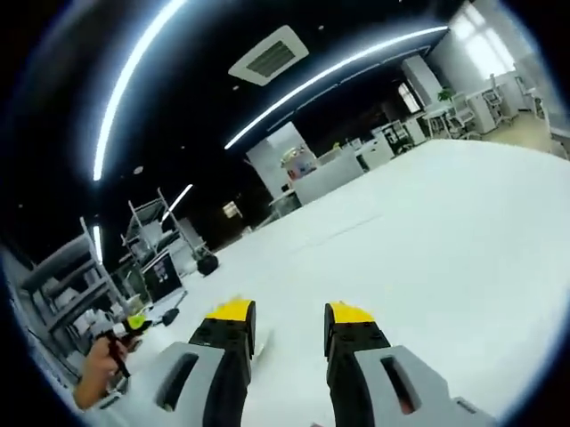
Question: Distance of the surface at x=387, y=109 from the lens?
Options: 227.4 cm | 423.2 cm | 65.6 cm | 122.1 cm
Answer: 423.2 cm

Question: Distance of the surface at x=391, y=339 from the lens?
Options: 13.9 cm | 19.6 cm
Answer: 13.9 cm

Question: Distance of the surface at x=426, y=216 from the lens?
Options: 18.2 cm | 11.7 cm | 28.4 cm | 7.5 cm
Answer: 28.4 cm

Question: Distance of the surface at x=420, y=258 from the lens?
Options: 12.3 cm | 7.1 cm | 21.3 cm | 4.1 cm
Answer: 21.3 cm

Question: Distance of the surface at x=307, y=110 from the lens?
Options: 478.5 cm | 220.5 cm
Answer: 478.5 cm

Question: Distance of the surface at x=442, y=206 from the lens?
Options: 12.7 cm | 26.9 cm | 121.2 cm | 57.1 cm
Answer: 26.9 cm

